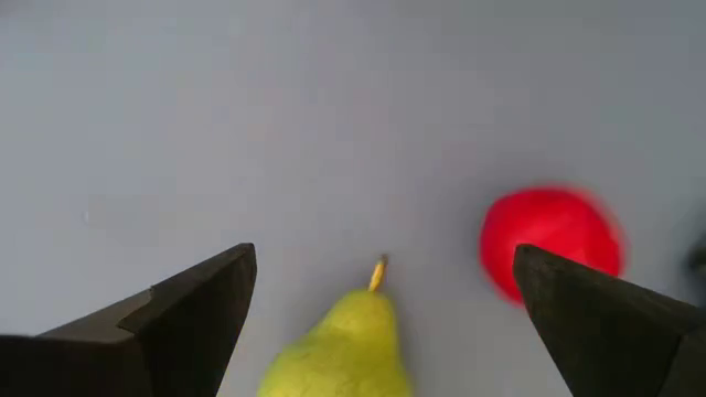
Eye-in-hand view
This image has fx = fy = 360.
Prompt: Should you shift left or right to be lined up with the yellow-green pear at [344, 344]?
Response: left

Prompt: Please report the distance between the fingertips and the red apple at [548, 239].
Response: 92 mm

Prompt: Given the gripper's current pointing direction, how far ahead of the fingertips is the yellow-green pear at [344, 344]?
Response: 49 mm

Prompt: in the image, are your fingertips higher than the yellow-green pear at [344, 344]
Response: yes

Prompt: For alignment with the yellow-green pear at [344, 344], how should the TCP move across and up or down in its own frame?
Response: 16 mm to the left, 75 mm down

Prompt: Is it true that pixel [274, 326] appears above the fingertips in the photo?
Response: no

